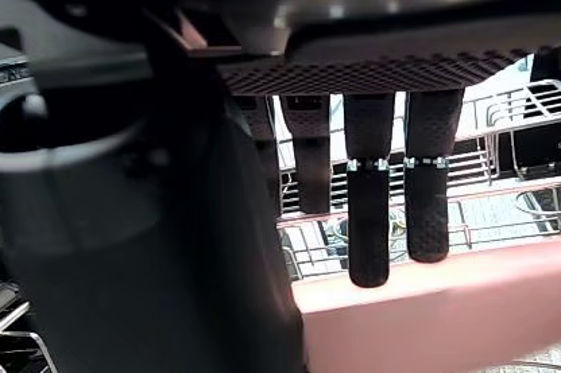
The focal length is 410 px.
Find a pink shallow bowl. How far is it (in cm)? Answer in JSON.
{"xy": [476, 310], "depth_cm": 10.6}
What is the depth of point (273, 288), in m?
0.068
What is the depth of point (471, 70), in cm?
7.9
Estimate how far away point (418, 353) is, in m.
0.105
